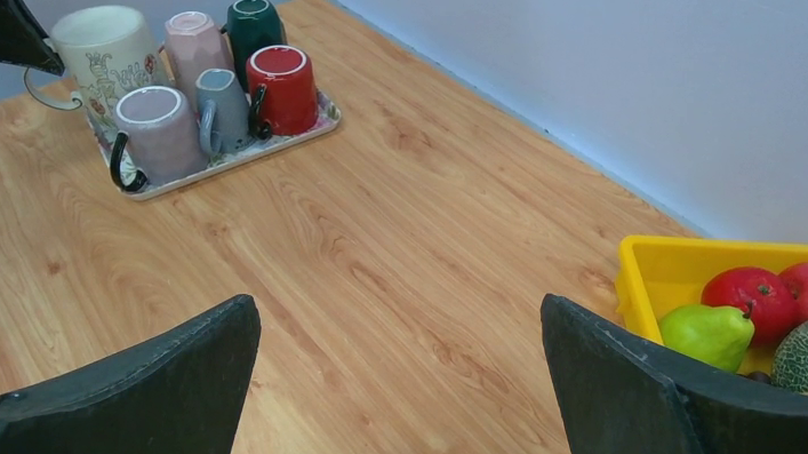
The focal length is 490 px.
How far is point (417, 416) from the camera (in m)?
0.44
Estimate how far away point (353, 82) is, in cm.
75.1
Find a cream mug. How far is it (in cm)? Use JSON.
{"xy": [102, 41], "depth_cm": 53.8}
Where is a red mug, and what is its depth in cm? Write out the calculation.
Pixel: (277, 65)
Opposite edges: (278, 44), (286, 135)
Size in pixels = sqrt((286 - 278)^2 + (135 - 44)^2) = 91 px
Physical size ≈ 11.6 cm
Depth = focal length * physical size / size in pixels = 490 * 11.6 / 91 = 62.5 cm
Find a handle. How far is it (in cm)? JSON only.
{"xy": [129, 188], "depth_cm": 57.0}
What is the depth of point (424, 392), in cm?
45.2
